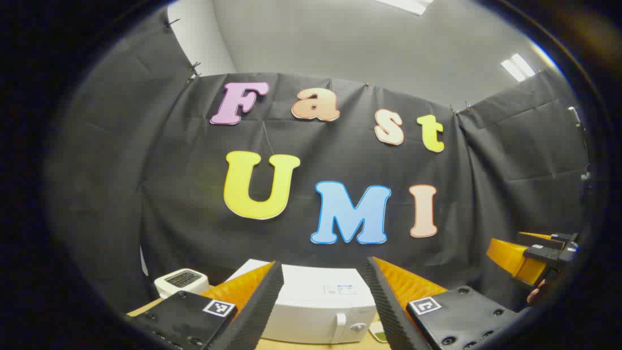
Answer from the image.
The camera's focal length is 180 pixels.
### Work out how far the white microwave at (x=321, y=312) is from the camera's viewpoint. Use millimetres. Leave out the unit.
318

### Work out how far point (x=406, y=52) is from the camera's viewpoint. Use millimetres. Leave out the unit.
1418

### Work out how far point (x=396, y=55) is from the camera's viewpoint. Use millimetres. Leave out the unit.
1519

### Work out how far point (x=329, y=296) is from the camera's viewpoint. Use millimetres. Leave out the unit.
382

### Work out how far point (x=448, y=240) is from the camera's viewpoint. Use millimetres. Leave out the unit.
689

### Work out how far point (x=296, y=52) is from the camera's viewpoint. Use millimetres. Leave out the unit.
1856

